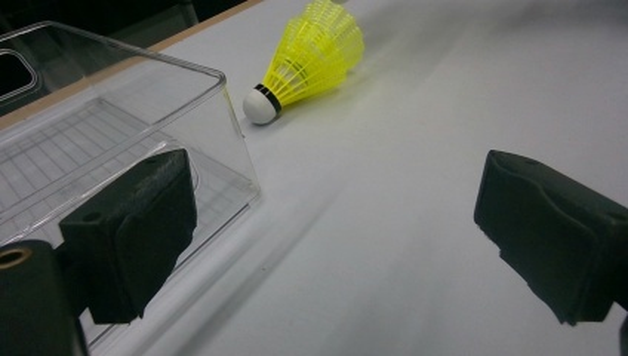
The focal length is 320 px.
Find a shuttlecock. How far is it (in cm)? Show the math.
Location: (319, 51)
Edges: (279, 46), (323, 90)
Size in the image = sqrt((323 - 279)^2 + (90 - 46)^2) = 62 px
Real size: about 4.8 cm
Depth = focal length * real size / size in the image = 320 * 4.8 / 62 = 24.8 cm
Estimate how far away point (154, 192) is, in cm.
7.6
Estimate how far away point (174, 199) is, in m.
0.082
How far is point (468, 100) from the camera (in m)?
0.243
